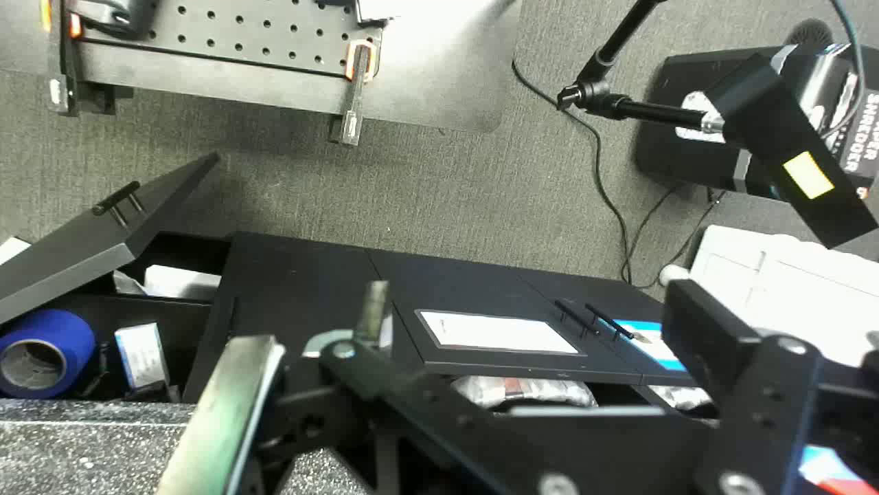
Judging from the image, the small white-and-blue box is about 0.11 m long.
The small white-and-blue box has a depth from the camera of 0.81 m.
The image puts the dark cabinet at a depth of 1.17 m.
